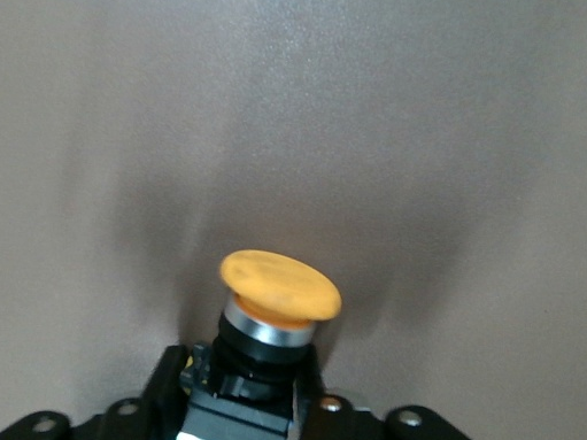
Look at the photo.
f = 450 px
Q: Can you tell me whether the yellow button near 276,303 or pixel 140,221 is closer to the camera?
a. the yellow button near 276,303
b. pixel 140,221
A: a
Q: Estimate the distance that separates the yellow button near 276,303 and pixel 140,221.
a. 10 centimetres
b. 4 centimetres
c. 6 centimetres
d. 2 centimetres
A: c
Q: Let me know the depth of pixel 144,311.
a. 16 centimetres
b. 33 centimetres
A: a
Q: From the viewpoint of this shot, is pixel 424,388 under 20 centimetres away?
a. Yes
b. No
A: a
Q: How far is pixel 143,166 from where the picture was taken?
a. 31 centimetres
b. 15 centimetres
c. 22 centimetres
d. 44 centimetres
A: b
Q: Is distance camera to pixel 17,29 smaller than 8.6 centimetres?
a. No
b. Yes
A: a
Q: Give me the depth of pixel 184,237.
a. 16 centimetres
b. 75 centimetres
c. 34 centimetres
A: a
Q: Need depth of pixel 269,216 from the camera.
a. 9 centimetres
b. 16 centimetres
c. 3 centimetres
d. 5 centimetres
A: b
